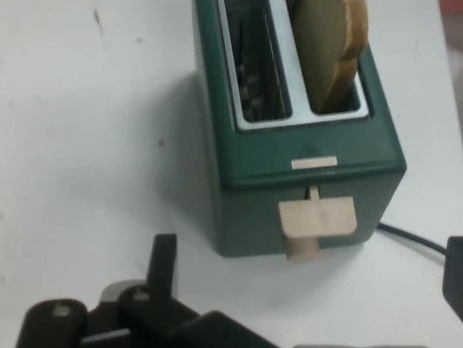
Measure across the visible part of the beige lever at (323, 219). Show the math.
True span ≈ 5.0 cm
Opposite edges: (281, 230), (355, 211)
Span in the image = √((355 − 281)² + (230 − 211)²) = 76 px
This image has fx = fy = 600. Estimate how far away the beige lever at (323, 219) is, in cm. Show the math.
Distance from the camera = focal length × true span ÷ span in the image = 600 × 5.0 ÷ 76 = 39.5 cm
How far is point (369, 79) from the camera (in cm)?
43.7
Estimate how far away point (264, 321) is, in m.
0.506
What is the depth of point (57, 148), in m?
0.600
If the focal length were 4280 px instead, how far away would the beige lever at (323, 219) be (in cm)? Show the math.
Distance from the camera = focal length × true span ÷ span in the image = 4280 × 5.0 ÷ 76 = 281.6 cm
